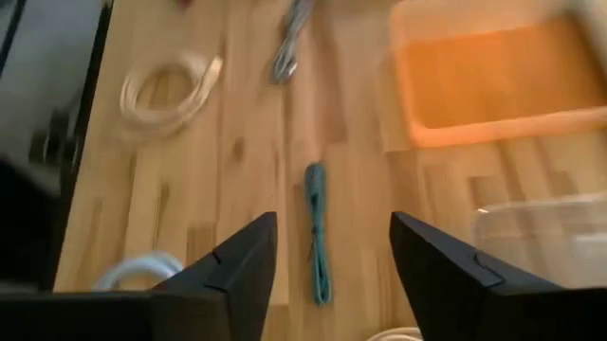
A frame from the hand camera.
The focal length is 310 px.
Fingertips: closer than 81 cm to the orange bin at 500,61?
yes
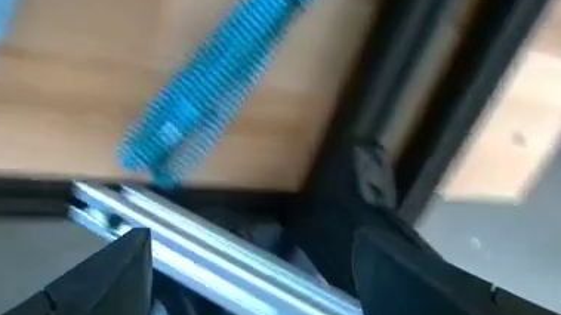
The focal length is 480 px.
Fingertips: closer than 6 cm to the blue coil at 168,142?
no
